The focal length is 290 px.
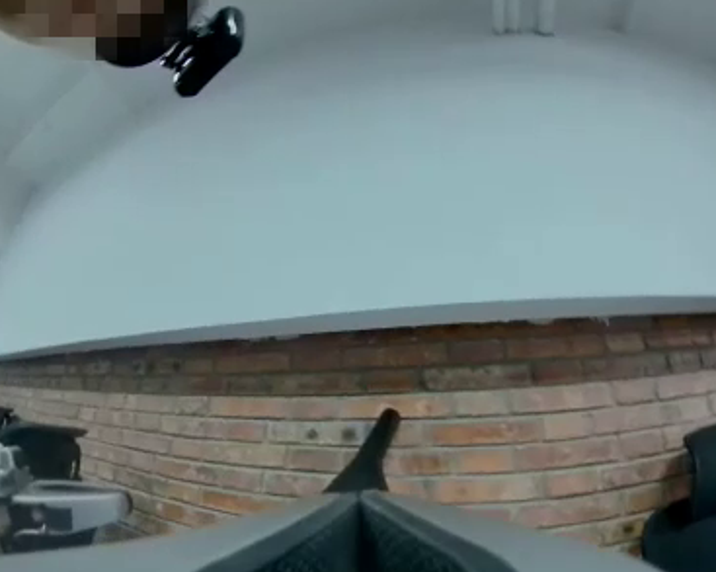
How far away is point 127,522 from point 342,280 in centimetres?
94.5

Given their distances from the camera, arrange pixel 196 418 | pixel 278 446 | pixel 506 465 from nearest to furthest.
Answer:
1. pixel 506 465
2. pixel 278 446
3. pixel 196 418

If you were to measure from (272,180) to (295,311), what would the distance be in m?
0.443

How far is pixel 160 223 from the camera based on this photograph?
2.930 feet

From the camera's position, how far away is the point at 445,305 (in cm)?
54.7

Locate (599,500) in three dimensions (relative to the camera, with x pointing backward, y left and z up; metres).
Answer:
(-0.395, -0.508, -0.412)

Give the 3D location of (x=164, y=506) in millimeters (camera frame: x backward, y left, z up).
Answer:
(-564, 535, -571)

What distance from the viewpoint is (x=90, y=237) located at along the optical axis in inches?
40.39

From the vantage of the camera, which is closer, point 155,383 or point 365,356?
point 365,356

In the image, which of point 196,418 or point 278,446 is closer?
point 278,446

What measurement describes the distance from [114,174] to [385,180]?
1.416 meters

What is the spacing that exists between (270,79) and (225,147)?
1.622 feet

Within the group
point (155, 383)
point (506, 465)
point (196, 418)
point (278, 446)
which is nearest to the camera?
point (506, 465)

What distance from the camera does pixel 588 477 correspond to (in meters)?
0.428

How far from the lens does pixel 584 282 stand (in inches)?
19.75

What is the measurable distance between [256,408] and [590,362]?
31.57 inches

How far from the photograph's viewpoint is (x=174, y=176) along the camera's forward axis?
1015 millimetres

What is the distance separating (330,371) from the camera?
667 mm

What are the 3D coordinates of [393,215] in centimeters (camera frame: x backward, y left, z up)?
(-67.0, -7.9, 16.0)

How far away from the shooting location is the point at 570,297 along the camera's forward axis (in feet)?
1.623

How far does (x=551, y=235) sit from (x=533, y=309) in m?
0.166

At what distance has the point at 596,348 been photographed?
559 mm

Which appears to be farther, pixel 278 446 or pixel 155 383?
pixel 155 383
